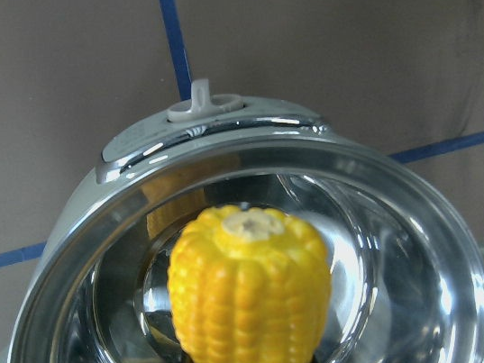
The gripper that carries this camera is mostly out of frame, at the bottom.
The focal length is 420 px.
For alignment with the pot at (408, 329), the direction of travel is right.
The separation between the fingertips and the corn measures 2.6in.
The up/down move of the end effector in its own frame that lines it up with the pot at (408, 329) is 0.9in down.
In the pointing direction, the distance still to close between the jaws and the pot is 3.3in.
